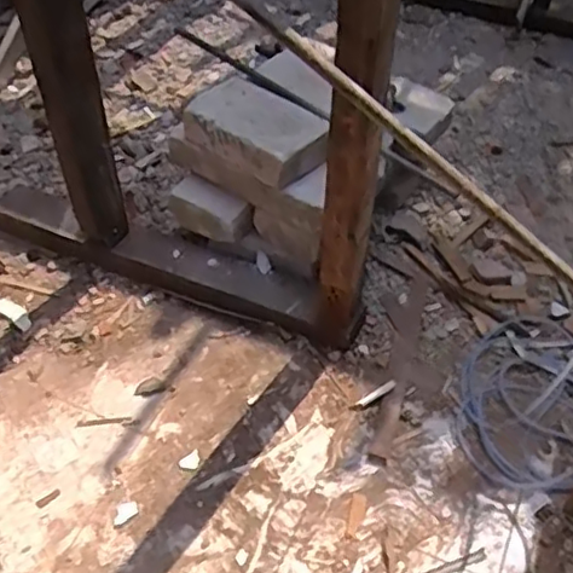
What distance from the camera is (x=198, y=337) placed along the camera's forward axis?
1.730m

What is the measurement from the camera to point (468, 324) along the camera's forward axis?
5.777 feet

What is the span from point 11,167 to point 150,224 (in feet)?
1.523

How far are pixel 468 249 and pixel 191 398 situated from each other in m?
0.866

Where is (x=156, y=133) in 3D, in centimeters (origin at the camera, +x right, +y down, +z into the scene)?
(-39.8, -46.9, 222.0)

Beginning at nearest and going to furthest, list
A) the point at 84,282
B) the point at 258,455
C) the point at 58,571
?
the point at 58,571, the point at 258,455, the point at 84,282

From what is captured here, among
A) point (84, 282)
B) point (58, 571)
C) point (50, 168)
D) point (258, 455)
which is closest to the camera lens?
point (58, 571)

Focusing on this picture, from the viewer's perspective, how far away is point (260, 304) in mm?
1767

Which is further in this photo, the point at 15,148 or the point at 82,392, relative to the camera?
the point at 15,148

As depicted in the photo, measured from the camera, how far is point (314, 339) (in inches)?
67.25

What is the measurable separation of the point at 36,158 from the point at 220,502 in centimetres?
119.6

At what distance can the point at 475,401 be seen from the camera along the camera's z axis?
1.609 metres

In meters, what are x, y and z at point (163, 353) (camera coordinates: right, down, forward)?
(-0.288, 0.158, 1.702)

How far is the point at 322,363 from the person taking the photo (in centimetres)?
167.3

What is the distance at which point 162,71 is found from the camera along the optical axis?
98.85 inches

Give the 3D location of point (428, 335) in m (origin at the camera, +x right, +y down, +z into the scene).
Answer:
(0.344, 0.118, 1.746)

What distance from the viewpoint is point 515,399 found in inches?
63.64

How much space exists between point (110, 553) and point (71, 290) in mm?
693

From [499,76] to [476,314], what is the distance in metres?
1.162

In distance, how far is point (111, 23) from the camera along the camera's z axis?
8.992 ft

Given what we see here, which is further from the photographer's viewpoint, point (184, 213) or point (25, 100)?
point (25, 100)

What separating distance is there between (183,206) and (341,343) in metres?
0.552
